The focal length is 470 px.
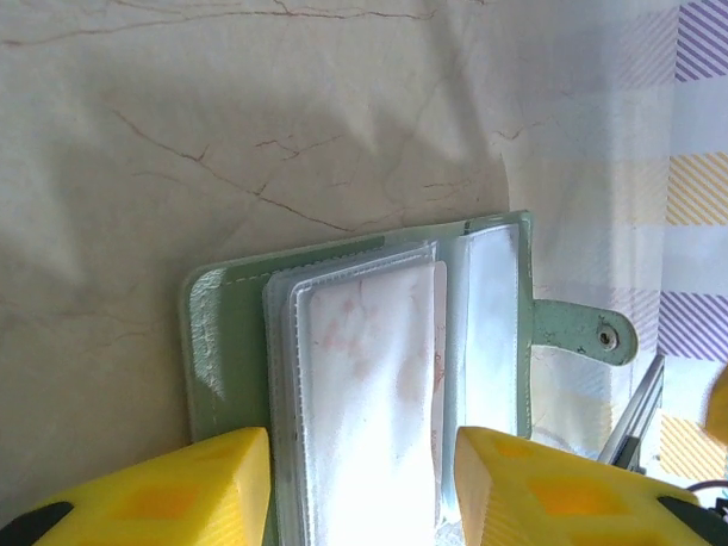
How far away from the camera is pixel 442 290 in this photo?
14.0 centimetres

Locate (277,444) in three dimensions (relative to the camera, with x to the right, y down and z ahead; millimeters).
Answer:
(-18, 35, 96)

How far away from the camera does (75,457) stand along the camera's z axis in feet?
0.24

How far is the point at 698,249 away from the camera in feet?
1.96

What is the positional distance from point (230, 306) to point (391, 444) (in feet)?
0.19

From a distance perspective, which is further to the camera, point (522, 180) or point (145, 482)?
point (522, 180)

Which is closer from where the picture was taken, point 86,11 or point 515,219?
point 86,11

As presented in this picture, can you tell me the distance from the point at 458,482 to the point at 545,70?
196 mm

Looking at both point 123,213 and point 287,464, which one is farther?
point 287,464

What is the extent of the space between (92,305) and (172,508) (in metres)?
0.03

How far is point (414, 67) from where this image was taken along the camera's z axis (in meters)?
0.14

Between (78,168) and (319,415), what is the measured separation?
0.06m

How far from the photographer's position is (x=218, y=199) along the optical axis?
90 millimetres

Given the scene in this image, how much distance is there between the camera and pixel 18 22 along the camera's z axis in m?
0.06

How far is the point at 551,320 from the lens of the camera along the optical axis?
0.20 metres

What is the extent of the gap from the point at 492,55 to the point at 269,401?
150 millimetres

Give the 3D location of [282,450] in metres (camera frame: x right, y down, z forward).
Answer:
(-0.017, 0.037, 0.097)

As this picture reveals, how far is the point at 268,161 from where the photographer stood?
3.88 inches

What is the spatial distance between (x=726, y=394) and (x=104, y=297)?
16.4cm

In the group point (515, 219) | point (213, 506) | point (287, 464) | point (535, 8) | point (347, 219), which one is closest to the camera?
point (213, 506)

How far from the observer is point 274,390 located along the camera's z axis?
9.4 centimetres

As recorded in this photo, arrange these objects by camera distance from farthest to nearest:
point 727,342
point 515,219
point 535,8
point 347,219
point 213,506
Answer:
1. point 727,342
2. point 535,8
3. point 515,219
4. point 347,219
5. point 213,506

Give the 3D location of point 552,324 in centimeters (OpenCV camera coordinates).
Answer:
(8.0, 2.2, 19.9)
